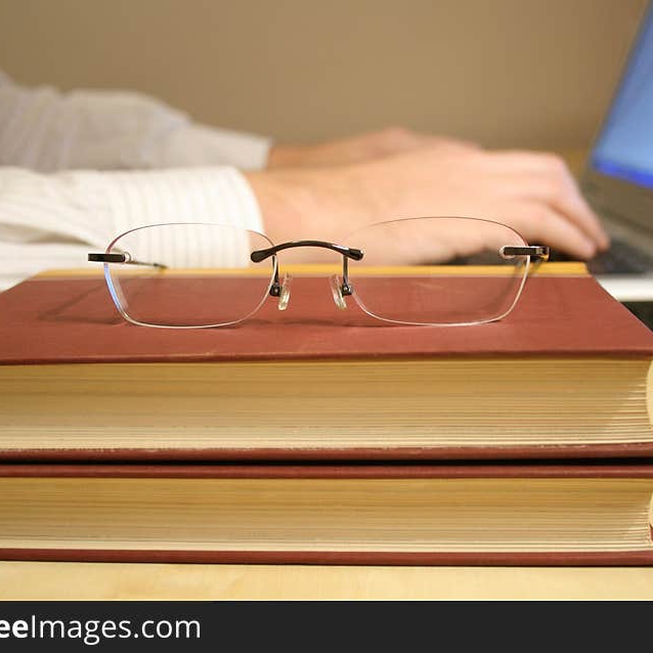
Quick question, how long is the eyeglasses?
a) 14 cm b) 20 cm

a) 14 cm

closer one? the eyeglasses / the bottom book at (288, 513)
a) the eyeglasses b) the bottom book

b) the bottom book

